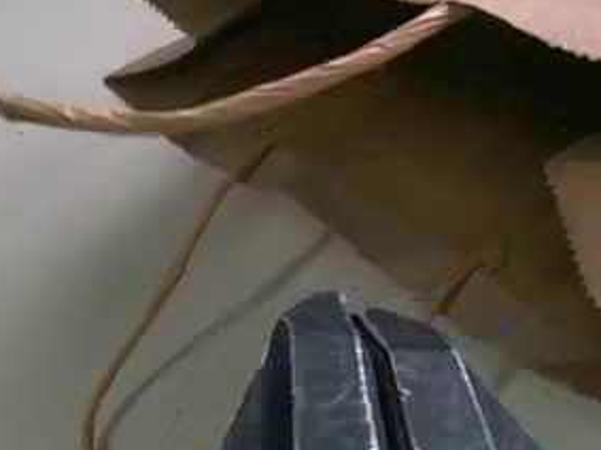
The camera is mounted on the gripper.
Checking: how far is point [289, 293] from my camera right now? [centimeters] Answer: 23.1
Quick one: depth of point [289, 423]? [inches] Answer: 2.6
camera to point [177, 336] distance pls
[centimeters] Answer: 23.0
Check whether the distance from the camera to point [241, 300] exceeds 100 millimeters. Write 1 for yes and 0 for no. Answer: 1
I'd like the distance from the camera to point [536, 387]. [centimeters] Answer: 18.9
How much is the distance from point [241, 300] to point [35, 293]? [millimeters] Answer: 67
